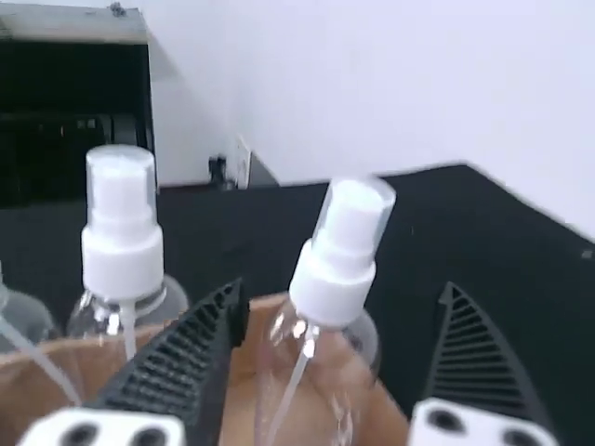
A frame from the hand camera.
Input: Which of the point at (474, 217) or the point at (485, 379) is the shorter distance from the camera? Tell me briefly.
Output: The point at (485, 379), by the look of it.
Input: The point at (250, 247) vs the point at (79, 289): is the first one farther from the camera? Reply YES or NO.
Output: YES
Input: the depth at the point at (570, 233)? Report lengths in cm. Roughly is fine. Tell me briefly.
Output: Maybe 38 centimeters.
Input: distance camera the point at (67, 74)
Report lengths in cm. Roughly is fine. Answer in a sentence.
Output: It's roughly 153 centimeters from the lens.
Input: Estimate the distance between the camera and the point at (44, 77). Report lengths in cm. Roughly is fine. Tell me briefly.
Output: Maybe 152 centimeters.
Input: Could you tell me how far apart the point at (485, 379) and the point at (67, 74) really are? Report lengths in cm. Roughly is fine. Tell me briefly.
Output: Estimated: 176 centimeters.
Input: Between the point at (250, 247) and the point at (474, 217), how far is it? Report lengths in cm. Roughly is fine. Tell me briefly.
Output: Best guess: 21 centimeters.
